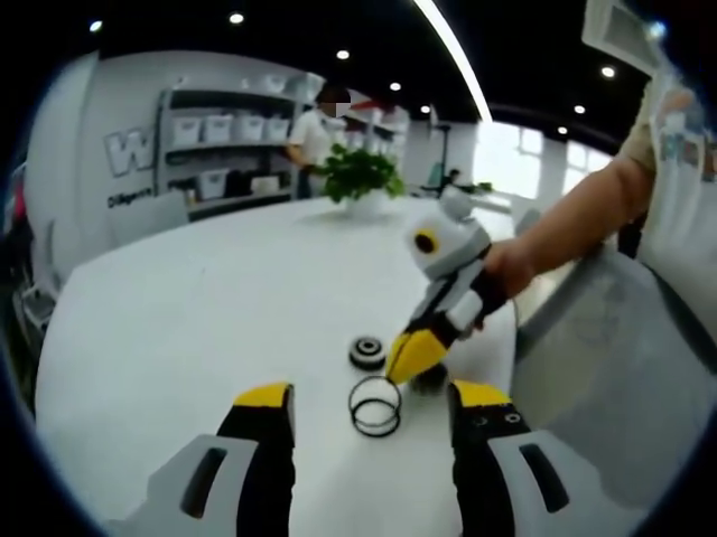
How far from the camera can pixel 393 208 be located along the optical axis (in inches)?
46.78

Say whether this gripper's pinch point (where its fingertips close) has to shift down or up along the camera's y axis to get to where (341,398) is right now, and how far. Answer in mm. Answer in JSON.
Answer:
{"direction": "down", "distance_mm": 62}

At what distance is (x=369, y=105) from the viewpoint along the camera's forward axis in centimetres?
304.0

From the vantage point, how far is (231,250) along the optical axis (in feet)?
1.83

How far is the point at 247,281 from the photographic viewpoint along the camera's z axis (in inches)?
16.27

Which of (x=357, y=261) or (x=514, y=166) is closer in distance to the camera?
(x=357, y=261)

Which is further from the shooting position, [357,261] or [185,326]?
[357,261]

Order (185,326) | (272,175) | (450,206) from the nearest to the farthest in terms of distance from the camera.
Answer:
(450,206) → (185,326) → (272,175)

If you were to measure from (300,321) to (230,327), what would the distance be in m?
0.10

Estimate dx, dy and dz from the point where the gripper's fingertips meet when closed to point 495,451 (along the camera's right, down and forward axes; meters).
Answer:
(0.035, -0.005, -0.065)

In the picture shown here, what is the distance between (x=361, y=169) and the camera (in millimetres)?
786

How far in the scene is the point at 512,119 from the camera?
3455 millimetres

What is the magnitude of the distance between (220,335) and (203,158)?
2.47m

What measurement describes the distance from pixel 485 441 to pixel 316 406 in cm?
18.3

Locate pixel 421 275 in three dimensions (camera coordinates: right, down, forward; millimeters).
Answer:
(111, -2, 481)

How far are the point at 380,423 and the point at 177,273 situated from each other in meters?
0.52

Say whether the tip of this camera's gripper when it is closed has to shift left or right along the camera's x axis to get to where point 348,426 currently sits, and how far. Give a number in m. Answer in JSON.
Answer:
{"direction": "left", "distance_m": 0.020}

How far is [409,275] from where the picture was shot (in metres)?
0.48

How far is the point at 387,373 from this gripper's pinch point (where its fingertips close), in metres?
0.07

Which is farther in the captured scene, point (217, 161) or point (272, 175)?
point (272, 175)

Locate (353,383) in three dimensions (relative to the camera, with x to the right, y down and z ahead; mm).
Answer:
(-14, 112, 233)

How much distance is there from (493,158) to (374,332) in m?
5.14

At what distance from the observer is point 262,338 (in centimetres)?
28.2

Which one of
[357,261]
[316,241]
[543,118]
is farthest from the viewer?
[543,118]

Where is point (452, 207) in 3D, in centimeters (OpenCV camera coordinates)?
(8.4, -6.9, 22.0)

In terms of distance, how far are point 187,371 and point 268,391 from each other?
0.21m

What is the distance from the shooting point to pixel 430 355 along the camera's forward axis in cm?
17.1
